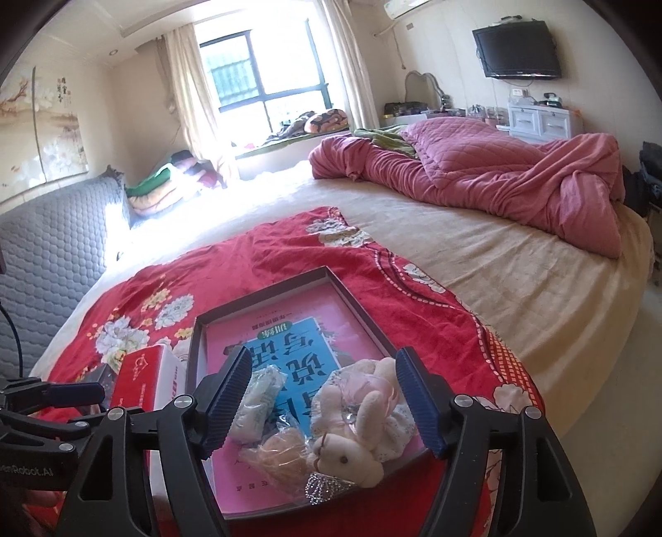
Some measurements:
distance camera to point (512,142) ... 0.522 m
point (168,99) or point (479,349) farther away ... point (168,99)
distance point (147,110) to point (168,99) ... 0.279 m
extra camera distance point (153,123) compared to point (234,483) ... 1.770 m
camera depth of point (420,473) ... 0.152 m
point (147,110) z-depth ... 1.829 m
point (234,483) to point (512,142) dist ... 0.947 m
